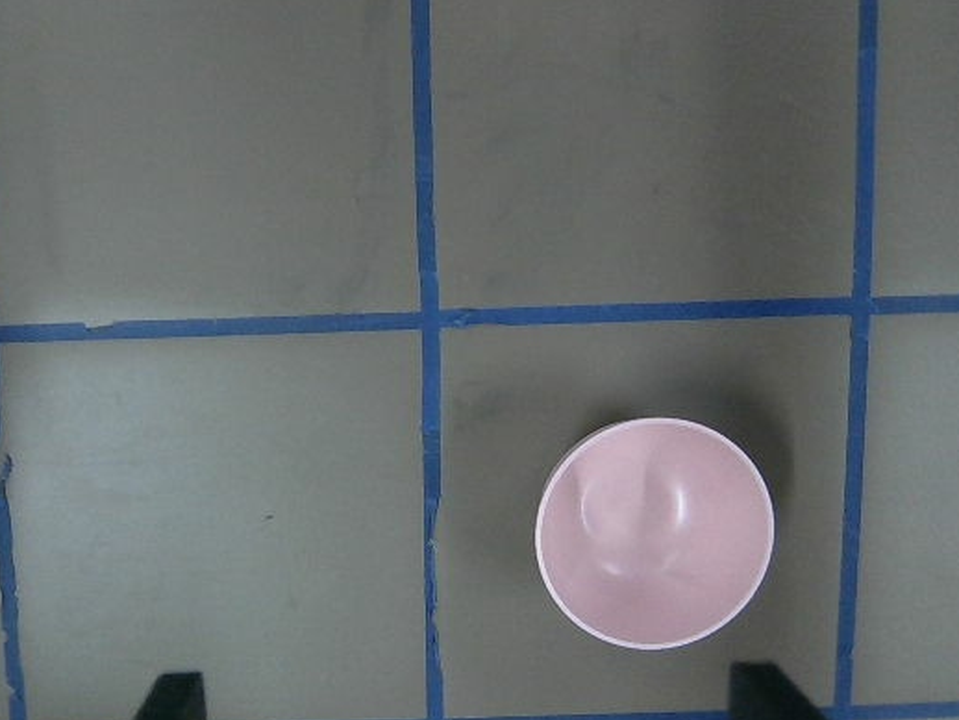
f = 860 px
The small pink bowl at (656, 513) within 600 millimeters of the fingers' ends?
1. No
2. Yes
2.
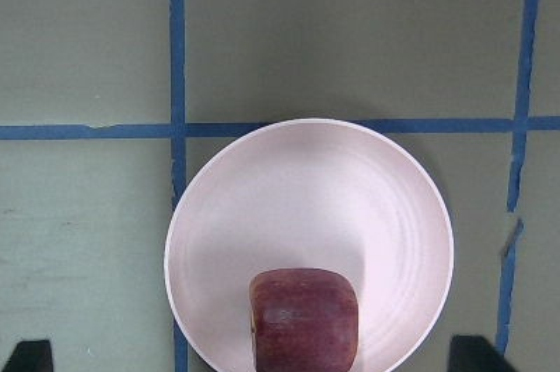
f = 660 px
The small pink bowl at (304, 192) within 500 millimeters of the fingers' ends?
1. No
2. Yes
2.
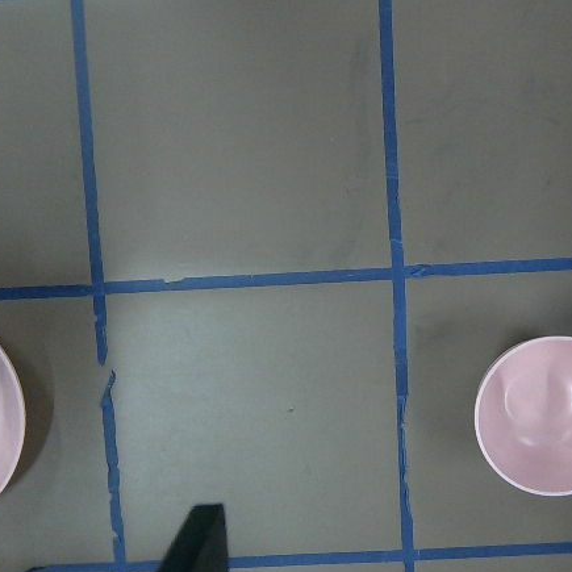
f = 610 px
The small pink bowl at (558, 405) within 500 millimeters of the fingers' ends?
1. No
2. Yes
2.
